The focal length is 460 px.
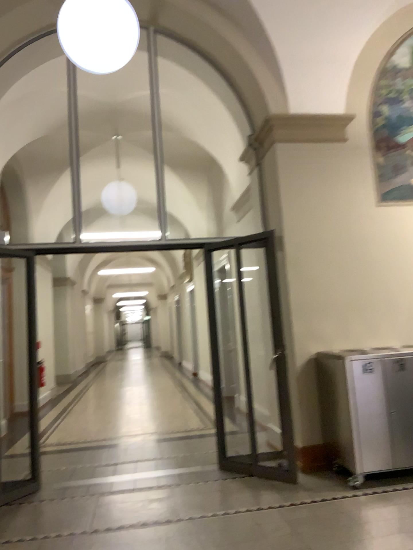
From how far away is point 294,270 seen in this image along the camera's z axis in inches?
169

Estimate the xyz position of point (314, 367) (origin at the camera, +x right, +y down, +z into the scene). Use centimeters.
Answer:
(99, 90, 418)

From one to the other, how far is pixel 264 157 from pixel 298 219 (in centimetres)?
70

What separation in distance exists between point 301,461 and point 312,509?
0.80m

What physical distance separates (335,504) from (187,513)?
1054 millimetres

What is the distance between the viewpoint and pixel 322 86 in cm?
456

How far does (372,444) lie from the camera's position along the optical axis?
11.6ft

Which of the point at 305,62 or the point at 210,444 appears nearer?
the point at 305,62

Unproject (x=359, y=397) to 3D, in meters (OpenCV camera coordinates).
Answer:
(1.19, 0.99, 3.54)

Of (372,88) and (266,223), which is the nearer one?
(266,223)

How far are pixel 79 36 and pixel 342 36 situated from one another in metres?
2.92

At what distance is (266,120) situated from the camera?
4.55 metres

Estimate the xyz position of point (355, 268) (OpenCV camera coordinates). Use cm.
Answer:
(144, 0, 439)

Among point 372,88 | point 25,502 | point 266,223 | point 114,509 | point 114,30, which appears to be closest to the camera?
point 114,30

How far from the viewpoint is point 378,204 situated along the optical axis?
14.9ft

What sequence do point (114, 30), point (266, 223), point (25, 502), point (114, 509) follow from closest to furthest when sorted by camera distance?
point (114, 30), point (114, 509), point (25, 502), point (266, 223)

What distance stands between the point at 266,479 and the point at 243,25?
13.6 ft

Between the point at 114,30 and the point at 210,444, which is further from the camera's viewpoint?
the point at 210,444

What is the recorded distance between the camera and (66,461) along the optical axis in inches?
188

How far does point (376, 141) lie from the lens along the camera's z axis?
4656 millimetres

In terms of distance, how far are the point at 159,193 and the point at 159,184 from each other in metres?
0.08

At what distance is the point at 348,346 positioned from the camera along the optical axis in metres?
4.27

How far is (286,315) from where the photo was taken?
422cm
